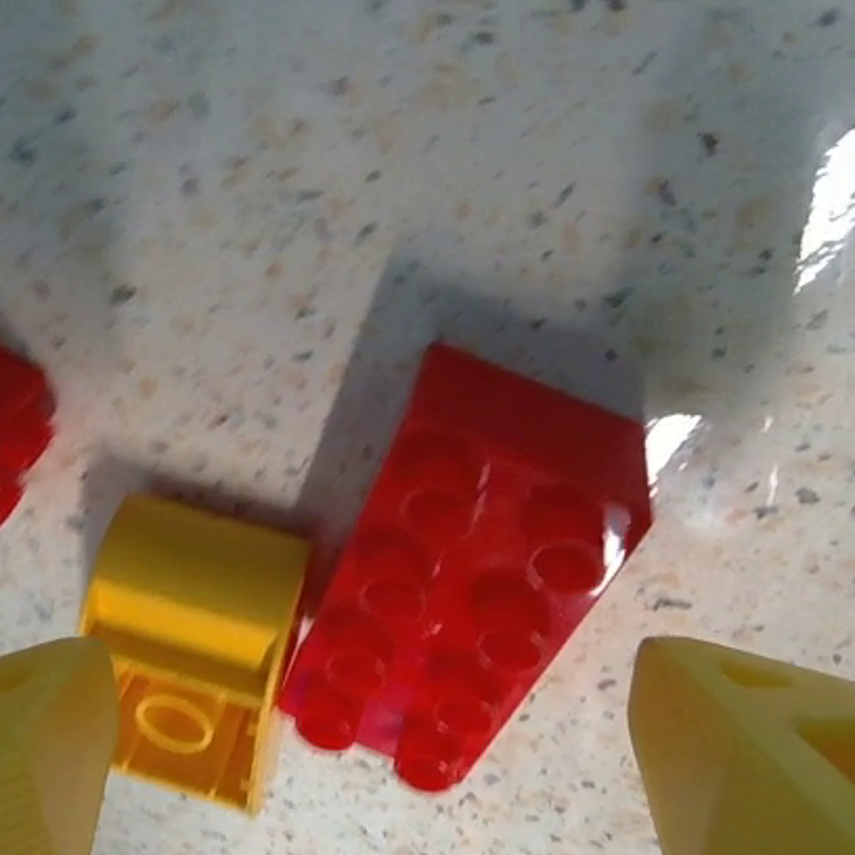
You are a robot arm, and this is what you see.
A gripper closing on the red brick located at (472, 564) needs an opening of about 31 mm.
A grasp on the yellow brick located at (189, 642) requires a jaw opening of about 32 mm.
Along the camera's viewing axis, the yellow brick located at (189, 642) is 124 mm out.
